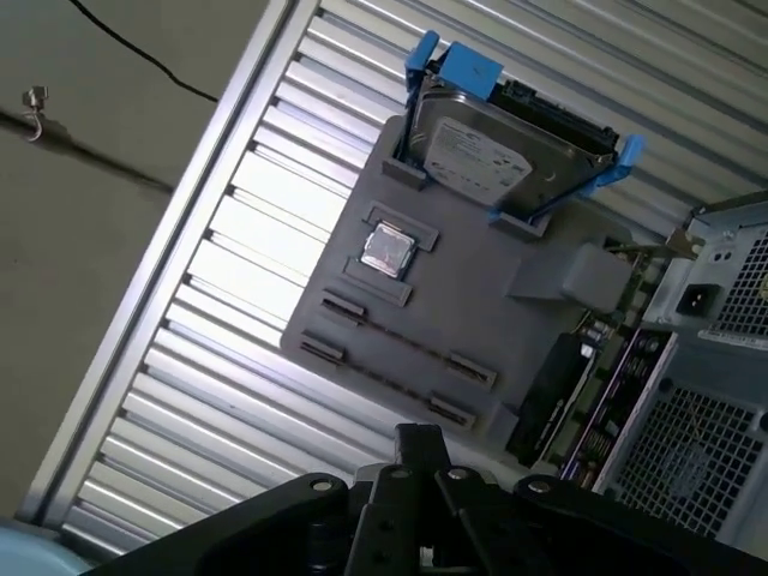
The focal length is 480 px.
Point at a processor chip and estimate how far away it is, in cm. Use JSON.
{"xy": [388, 251], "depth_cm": 35.8}
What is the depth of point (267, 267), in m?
0.38
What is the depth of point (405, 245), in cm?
35.9
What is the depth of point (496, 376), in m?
0.35
